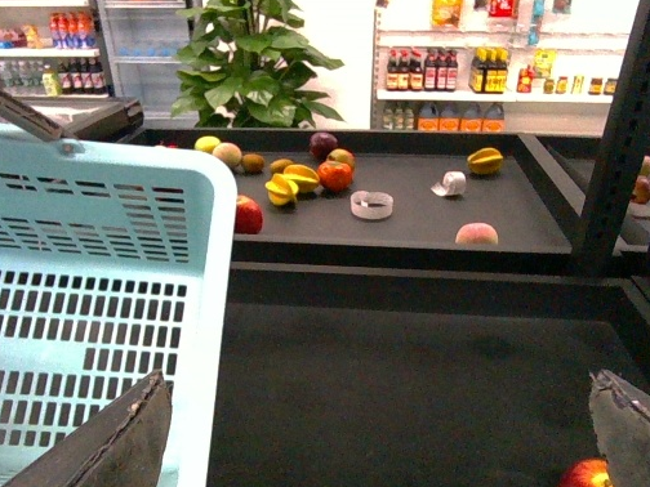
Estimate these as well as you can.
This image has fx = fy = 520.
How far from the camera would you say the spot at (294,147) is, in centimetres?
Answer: I'd say 161.1cm.
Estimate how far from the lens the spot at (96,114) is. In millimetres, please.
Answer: Estimated at 1454mm.
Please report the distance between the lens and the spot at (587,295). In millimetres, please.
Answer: About 803mm from the camera.
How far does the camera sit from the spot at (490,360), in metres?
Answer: Looks like 0.736m.
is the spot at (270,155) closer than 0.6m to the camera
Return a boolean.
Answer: false
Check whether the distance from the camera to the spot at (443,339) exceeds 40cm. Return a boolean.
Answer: true
